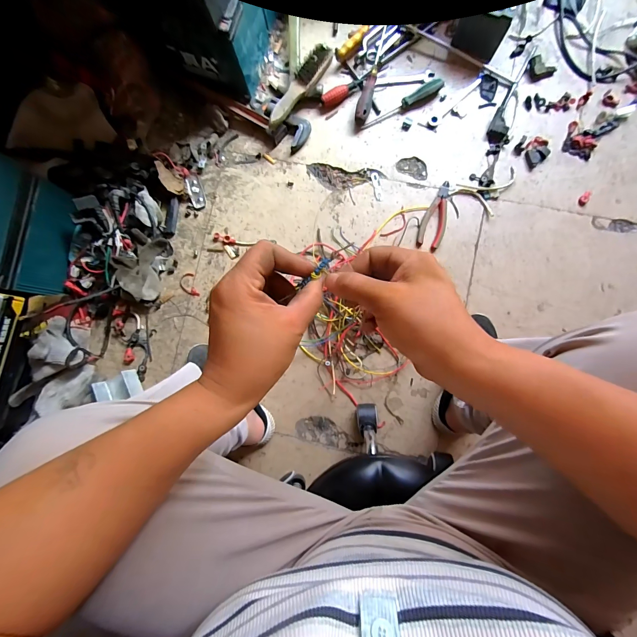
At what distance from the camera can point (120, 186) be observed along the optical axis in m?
0.69

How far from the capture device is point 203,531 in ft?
0.97

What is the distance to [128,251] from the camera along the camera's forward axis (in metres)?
0.69

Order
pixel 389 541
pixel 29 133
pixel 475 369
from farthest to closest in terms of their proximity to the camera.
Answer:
pixel 29 133, pixel 389 541, pixel 475 369

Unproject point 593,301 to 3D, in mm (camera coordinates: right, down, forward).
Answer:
(562, -35, 648)

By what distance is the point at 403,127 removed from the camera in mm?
708

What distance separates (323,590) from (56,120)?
0.90 meters

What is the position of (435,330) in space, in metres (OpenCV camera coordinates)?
(0.075, 0.007, 0.203)

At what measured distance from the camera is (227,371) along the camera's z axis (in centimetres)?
21.5

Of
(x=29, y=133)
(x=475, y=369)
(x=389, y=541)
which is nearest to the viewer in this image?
(x=475, y=369)

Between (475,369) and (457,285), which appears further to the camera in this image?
(457,285)

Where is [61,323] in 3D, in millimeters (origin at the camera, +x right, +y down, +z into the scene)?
(-553, 10, 680)

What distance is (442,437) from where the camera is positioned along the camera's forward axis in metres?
0.65

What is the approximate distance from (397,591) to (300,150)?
0.76m

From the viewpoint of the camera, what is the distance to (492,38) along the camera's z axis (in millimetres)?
671

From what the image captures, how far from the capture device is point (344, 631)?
6.93 inches

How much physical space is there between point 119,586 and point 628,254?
95.3cm

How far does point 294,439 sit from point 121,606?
1.459 ft

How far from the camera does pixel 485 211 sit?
68.1cm

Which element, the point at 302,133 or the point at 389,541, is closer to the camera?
the point at 389,541

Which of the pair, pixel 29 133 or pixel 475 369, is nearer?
pixel 475 369

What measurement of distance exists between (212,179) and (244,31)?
11.28 inches

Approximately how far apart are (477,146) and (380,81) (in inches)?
10.28
